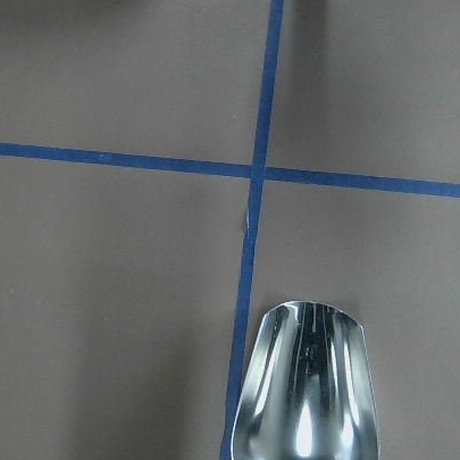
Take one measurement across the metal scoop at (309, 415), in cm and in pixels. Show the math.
Real size: about 9.7 cm
Endpoints: (236, 415), (375, 415)
Size in the image = 375 - 236 = 139 px
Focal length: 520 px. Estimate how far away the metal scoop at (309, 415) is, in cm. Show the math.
Distance from the camera = focal length * real size / size in the image = 520 * 9.7 / 139 = 36.3 cm
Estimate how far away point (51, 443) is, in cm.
40.1
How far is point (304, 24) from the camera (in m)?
0.407
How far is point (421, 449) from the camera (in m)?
0.379
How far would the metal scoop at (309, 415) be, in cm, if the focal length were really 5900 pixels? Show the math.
Distance from the camera = focal length * real size / size in the image = 5900 * 9.7 / 139 = 411.7 cm
